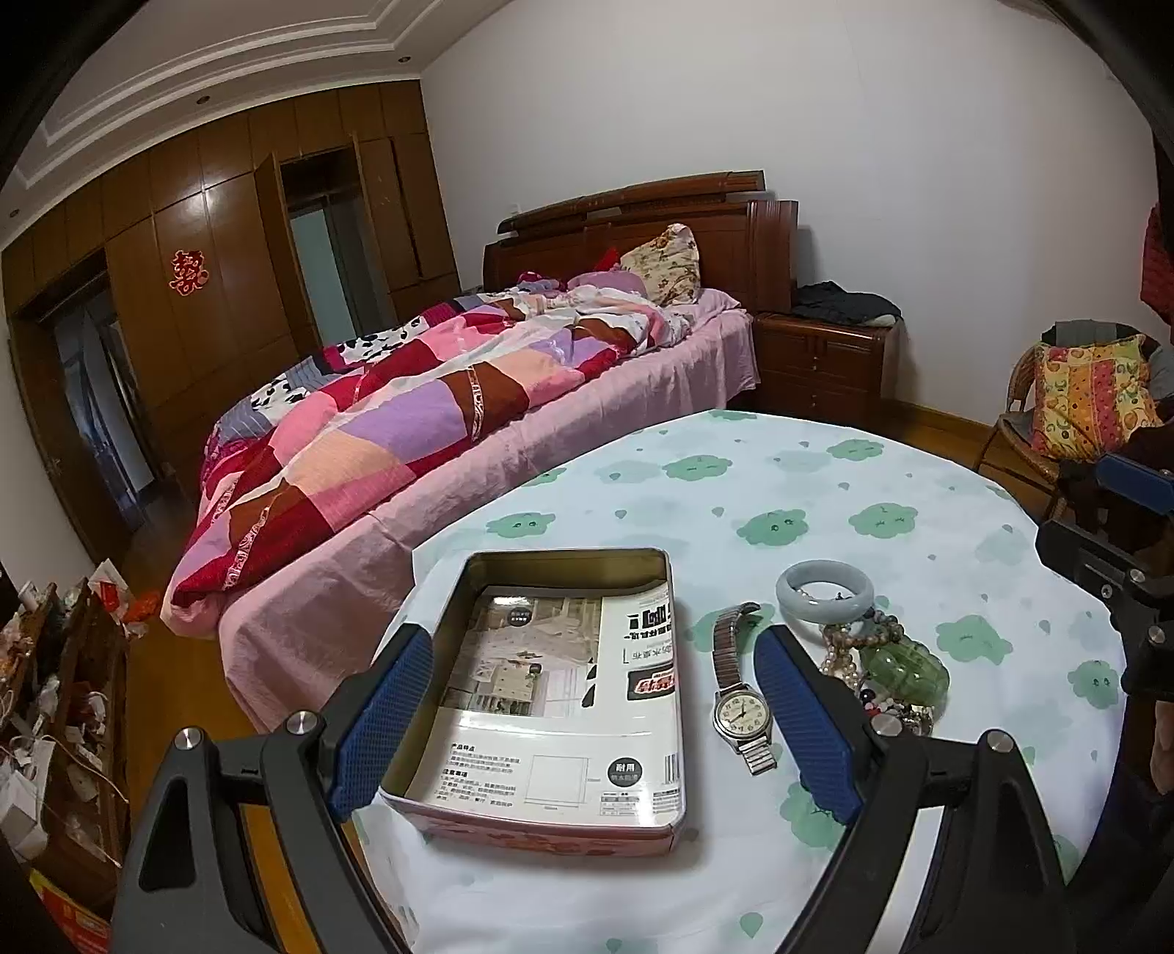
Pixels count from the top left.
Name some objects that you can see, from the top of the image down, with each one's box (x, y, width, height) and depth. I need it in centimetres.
wooden bed: [483, 170, 315, 143], 152.9 cm
floral pillow: [620, 223, 81, 84], 166.3 cm
black folded clothing: [791, 282, 110, 43], 147.3 cm
patchwork quilt: [169, 285, 520, 323], 87.2 cm
wooden nightstand: [753, 313, 144, 118], 143.9 cm
pale jade bangle: [776, 560, 99, 65], 27.2 cm
silver wristwatch: [712, 602, 65, 173], 24.0 cm
green jade pendant: [859, 638, 90, 69], 20.2 cm

